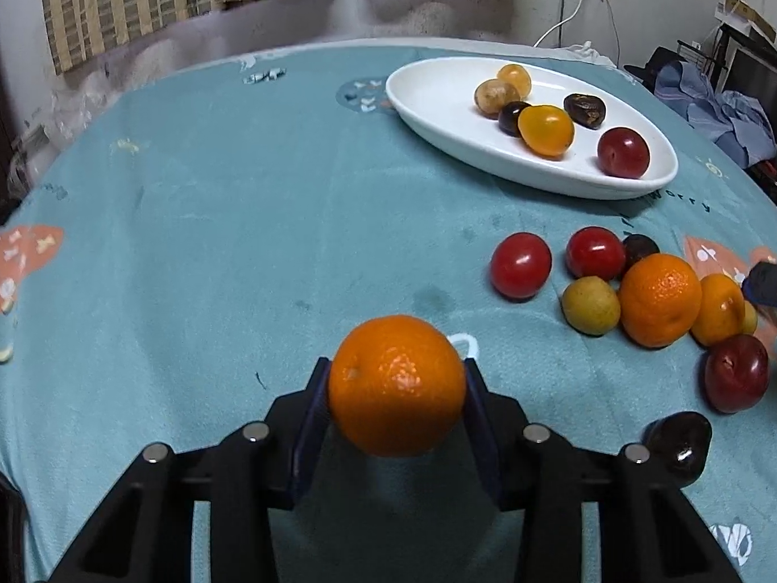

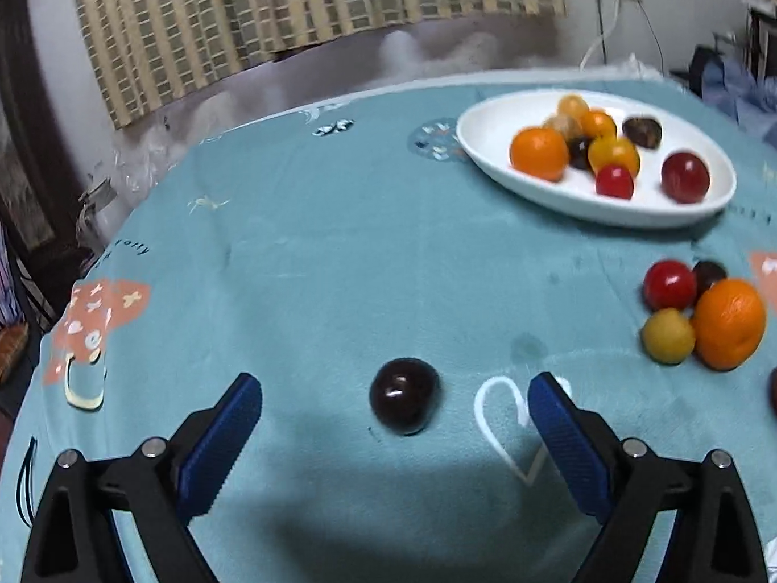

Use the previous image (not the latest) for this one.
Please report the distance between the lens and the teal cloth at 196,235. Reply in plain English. The distance from the camera to the teal cloth at 196,235 is 178 mm.
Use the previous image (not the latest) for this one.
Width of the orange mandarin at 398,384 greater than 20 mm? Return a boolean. True
